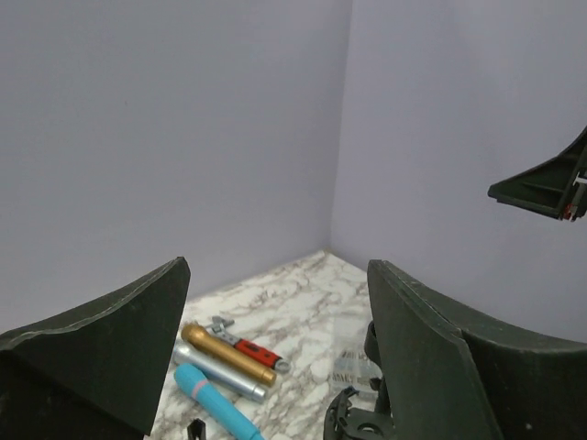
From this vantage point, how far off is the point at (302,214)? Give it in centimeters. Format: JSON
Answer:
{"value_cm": 112.7}
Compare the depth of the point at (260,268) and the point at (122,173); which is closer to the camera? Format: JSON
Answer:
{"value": "point at (122,173)"}
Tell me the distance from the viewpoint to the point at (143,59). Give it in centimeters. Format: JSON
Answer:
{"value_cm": 67.9}
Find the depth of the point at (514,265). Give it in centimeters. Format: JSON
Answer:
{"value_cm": 83.0}
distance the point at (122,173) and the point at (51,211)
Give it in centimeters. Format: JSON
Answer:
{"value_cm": 14.4}
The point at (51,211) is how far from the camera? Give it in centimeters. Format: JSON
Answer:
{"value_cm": 66.2}
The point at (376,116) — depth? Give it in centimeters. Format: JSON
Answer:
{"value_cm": 101.6}
